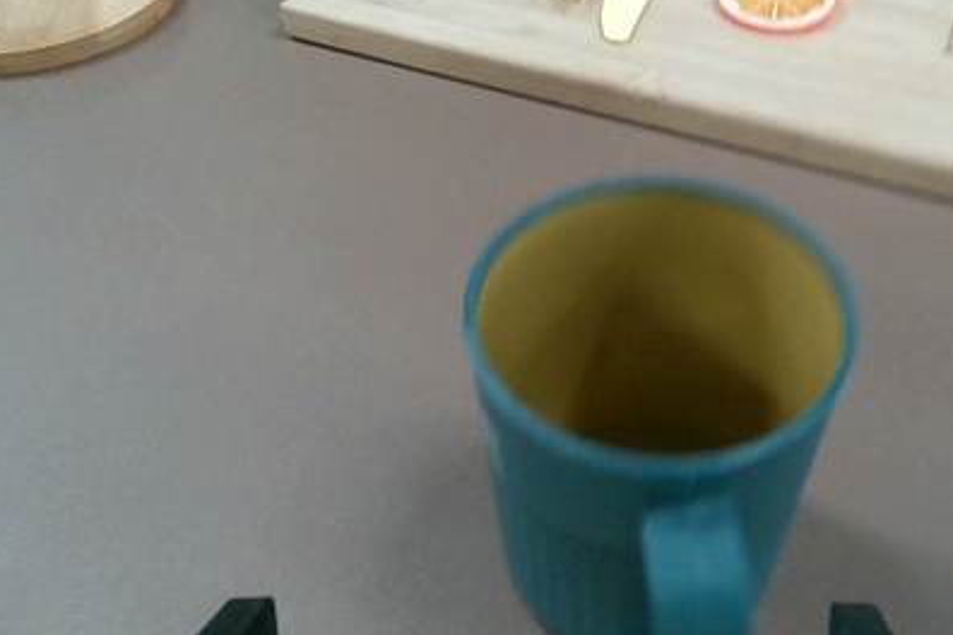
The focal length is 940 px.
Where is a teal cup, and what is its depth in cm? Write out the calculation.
Position in the image: (665, 330)
Opposite edges: (551, 634), (708, 184)
Size in the image = sqrt((708 - 551)^2 + (634 - 184)^2) = 477 px
Actual size: about 11.9 cm
Depth = focal length * actual size / size in the image = 940 * 11.9 / 477 = 23.5 cm
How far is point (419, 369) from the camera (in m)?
0.309
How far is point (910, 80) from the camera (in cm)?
40.9
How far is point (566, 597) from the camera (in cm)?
22.1
